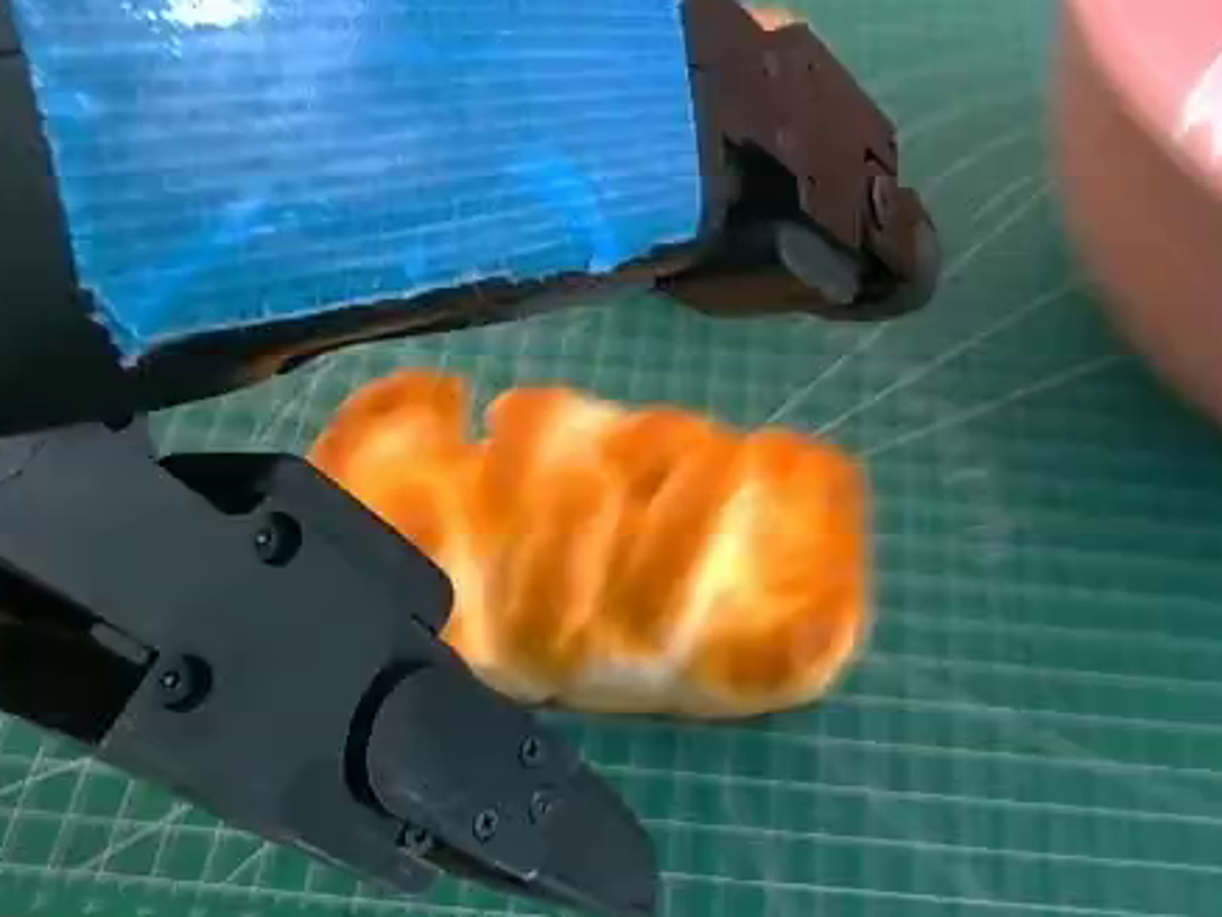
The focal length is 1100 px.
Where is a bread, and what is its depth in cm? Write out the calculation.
Position in the image: (652, 557)
Opposite edges: (566, 703), (607, 404)
Apparent span = sqrt((607 - 566)**2 + (703 - 404)**2) = 302 px
Real span ~ 5.8 cm
Distance from the camera = focal length * real span / apparent span = 1100 * 5.8 / 302 = 21.1 cm
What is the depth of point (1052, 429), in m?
0.27
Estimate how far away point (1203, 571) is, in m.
0.25
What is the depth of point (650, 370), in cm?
27.0
